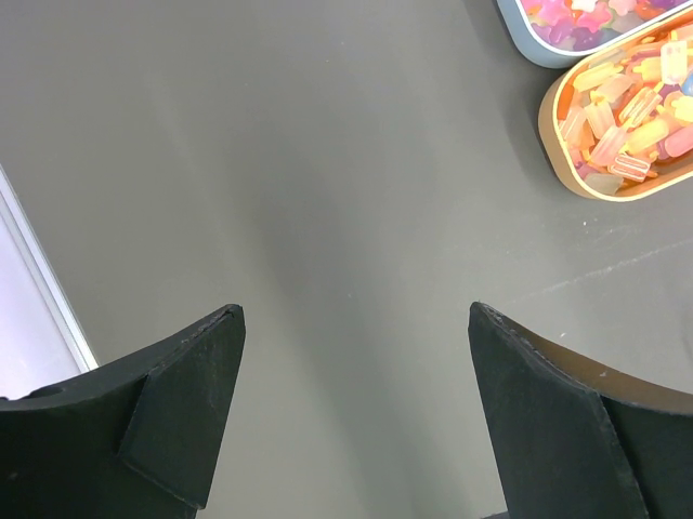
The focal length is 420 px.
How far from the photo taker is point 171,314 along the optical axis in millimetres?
382

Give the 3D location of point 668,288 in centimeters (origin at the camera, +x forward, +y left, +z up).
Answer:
(33.5, -25.3, -2.2)

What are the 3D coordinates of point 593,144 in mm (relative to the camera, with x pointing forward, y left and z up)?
(306, -177, 85)

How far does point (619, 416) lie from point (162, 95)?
0.387 metres

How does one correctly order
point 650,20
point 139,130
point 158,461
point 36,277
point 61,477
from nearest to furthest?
1. point 61,477
2. point 158,461
3. point 650,20
4. point 139,130
5. point 36,277

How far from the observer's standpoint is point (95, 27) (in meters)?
0.349

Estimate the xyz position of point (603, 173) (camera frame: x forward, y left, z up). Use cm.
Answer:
(30.9, -18.6, 6.4)

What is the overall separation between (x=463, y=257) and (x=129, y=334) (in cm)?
31.0

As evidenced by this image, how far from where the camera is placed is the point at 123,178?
36.7cm

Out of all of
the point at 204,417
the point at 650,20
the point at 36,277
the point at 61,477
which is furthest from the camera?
the point at 36,277

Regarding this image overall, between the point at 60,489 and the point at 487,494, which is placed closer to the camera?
the point at 60,489

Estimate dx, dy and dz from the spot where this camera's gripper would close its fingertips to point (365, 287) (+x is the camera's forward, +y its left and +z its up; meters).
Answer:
(0.210, -0.010, -0.004)

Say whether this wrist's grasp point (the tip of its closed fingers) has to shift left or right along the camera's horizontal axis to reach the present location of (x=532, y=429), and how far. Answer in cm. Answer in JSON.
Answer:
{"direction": "right", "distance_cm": 4.0}

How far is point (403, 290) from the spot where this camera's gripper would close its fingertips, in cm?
21.2

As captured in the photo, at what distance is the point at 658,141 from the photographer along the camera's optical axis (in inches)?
11.81

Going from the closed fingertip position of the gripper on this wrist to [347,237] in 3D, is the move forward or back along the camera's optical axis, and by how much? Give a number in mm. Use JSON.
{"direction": "forward", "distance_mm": 205}

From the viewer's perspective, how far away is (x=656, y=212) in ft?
1.071

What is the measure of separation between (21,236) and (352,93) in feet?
1.232

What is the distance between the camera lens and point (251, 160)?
353 mm

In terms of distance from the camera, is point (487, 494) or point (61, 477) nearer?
point (61, 477)

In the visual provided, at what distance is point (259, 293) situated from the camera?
370 mm

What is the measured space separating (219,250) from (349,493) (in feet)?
0.836

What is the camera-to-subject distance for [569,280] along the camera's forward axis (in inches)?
13.46

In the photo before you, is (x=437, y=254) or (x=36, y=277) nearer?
(x=437, y=254)

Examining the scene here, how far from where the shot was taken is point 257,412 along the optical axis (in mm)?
389

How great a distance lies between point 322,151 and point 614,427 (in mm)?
310

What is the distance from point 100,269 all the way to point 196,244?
9.7 cm
